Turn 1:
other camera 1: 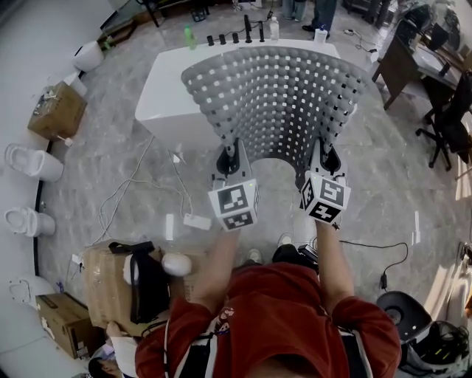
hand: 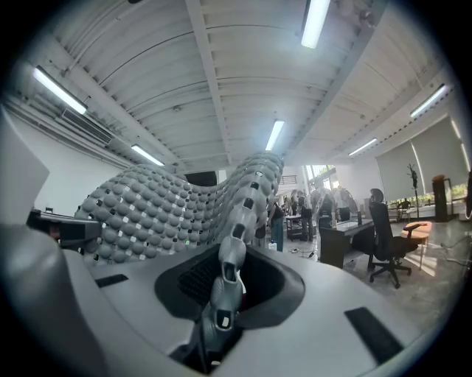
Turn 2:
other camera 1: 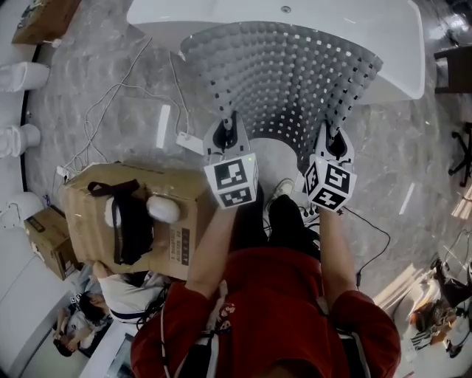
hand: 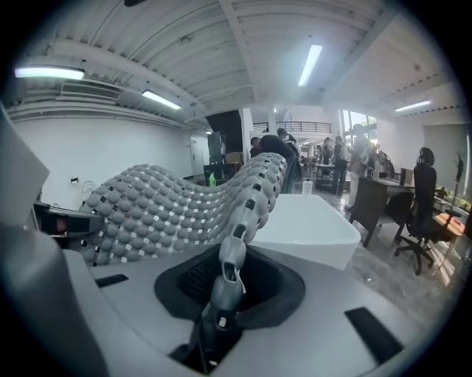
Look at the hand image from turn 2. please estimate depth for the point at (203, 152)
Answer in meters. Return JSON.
{"estimate_m": 5.71}
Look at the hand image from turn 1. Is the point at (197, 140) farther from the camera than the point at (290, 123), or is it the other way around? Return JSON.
{"estimate": "point at (197, 140)"}
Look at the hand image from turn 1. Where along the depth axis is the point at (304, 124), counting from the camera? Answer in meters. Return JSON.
{"estimate_m": 2.01}
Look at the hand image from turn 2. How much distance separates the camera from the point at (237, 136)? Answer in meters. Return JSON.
{"estimate_m": 3.88}
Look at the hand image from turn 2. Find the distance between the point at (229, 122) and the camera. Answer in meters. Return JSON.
{"estimate_m": 3.68}
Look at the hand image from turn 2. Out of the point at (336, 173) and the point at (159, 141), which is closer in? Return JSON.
{"estimate": "point at (336, 173)"}
